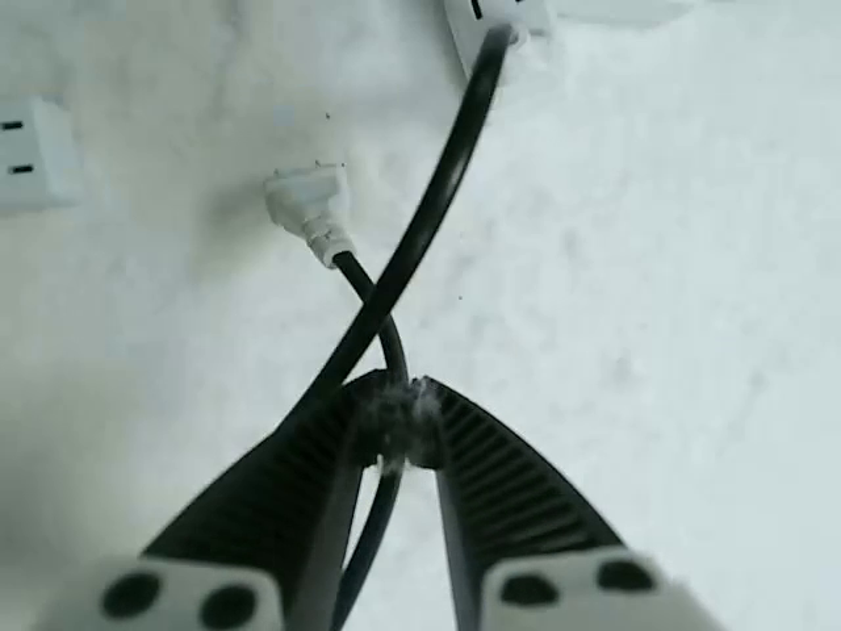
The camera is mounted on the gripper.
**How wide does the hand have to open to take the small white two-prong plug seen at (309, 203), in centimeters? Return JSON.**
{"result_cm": 2.3}

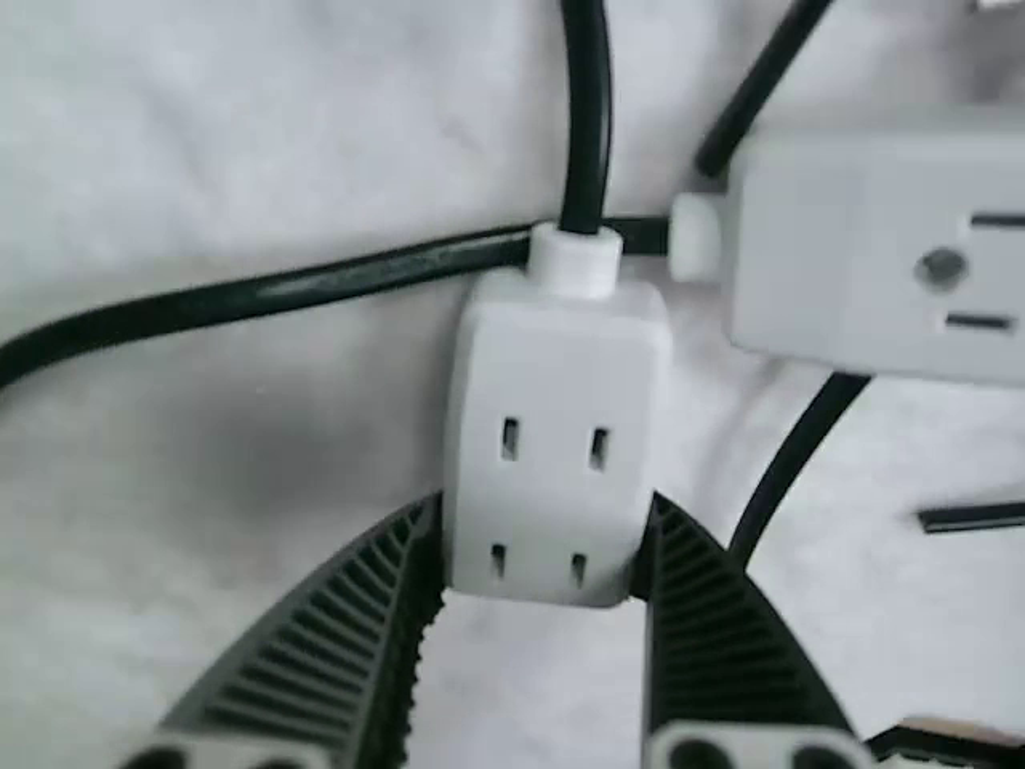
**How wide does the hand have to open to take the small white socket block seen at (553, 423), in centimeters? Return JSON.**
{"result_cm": 3.1}

